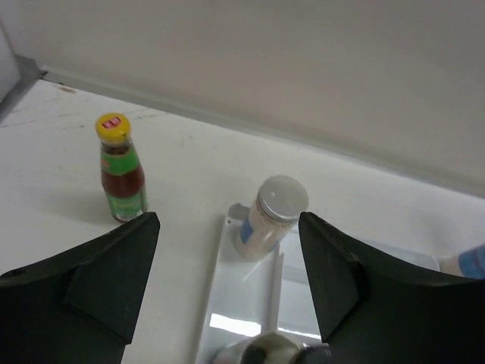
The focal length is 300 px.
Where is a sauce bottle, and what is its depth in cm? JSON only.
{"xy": [122, 171], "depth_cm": 33.2}
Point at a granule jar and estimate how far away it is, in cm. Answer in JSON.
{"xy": [278, 205], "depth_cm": 33.2}
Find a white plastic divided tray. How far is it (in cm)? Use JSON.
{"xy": [258, 297], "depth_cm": 42.2}
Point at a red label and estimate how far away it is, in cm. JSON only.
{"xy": [115, 121], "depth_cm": 29.6}
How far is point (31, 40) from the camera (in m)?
0.53
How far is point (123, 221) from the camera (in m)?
0.43
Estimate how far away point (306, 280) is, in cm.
44.8
